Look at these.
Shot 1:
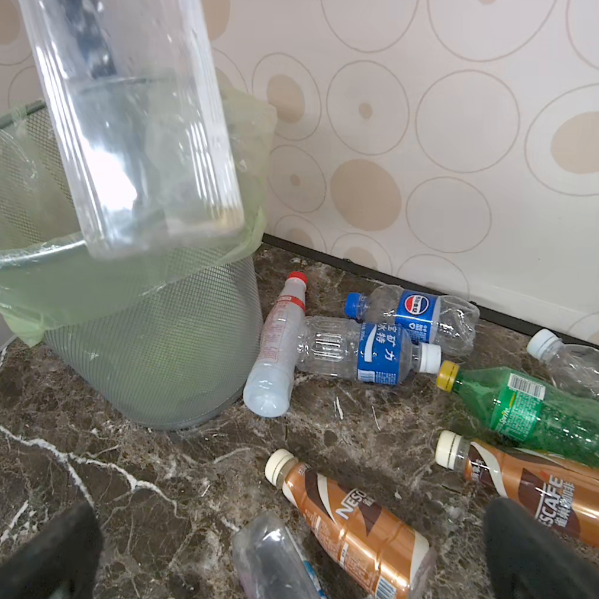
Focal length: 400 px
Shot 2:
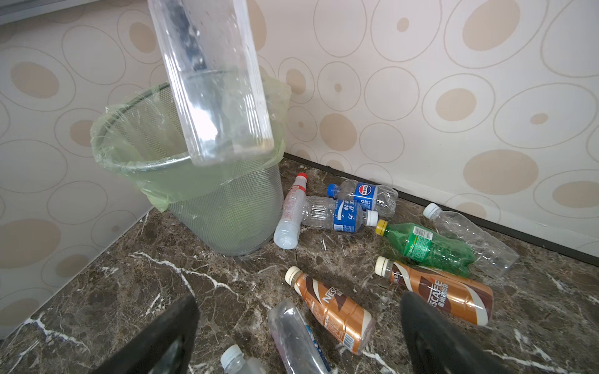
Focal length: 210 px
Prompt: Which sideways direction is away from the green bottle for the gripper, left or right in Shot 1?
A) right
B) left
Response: B

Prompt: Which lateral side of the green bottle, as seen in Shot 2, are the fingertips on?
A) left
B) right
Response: A

